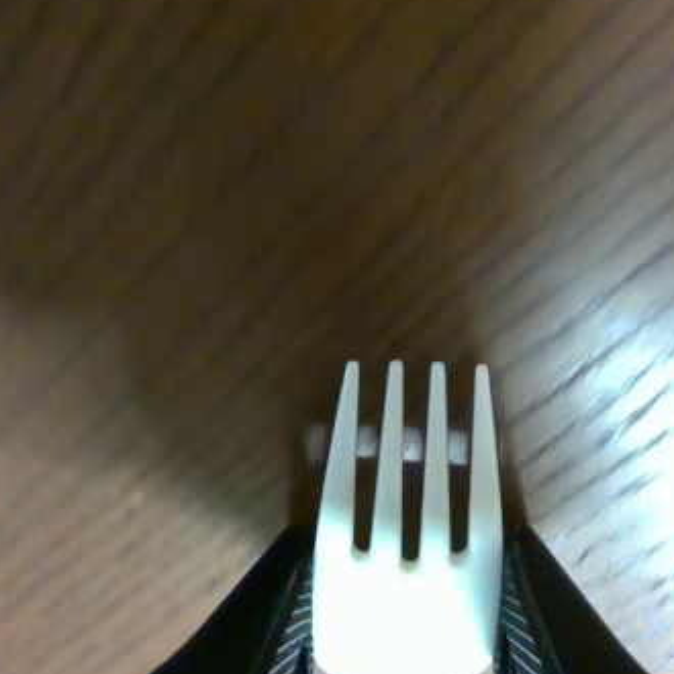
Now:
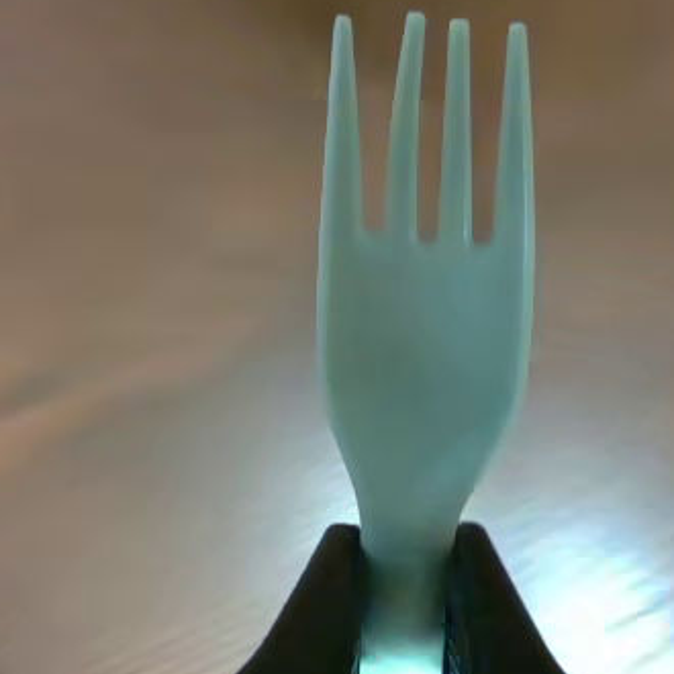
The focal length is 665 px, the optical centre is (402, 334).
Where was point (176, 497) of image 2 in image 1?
out of view
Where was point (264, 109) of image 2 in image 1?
out of view
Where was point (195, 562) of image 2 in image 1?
[38, 607]
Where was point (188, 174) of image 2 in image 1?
out of view
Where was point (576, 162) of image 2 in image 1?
out of view
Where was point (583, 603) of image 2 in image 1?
out of view
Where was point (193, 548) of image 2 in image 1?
[21, 584]
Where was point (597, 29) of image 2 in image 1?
out of view
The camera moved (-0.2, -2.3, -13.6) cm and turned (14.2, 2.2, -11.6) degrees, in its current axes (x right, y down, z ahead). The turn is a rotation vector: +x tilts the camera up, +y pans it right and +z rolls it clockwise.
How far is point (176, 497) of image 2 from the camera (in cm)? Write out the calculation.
Same point in image 1: out of view, so can't triangulate
Depth by eye ≈ 22.2 cm
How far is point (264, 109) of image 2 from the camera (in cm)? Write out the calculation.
Same point in image 1: out of view, so can't triangulate
Depth by eye ≈ 18.9 cm
